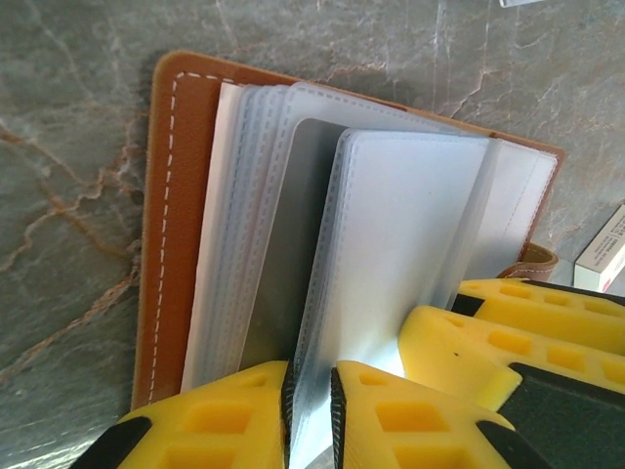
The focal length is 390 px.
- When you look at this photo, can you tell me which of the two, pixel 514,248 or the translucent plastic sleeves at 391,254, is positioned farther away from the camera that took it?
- pixel 514,248
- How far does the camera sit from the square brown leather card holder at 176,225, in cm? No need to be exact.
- roughly 7 cm
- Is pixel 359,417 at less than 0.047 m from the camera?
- no
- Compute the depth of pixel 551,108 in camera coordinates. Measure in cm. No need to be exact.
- roughly 15 cm
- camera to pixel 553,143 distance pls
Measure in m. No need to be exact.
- roughly 0.16 m
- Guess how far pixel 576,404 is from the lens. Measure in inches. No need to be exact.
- roughly 3 in
